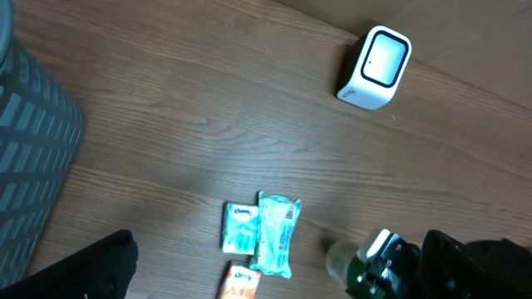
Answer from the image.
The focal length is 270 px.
What's the approach-axis offset to the green packet located at 279,210 from the fingertips?

It's 285 mm.

How far off are the gripper fingertips from the grey bin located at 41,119?

About 284 mm.

What lateral correction lines the TCP up with the green packet located at 279,210?

Looks like 21 mm to the right.

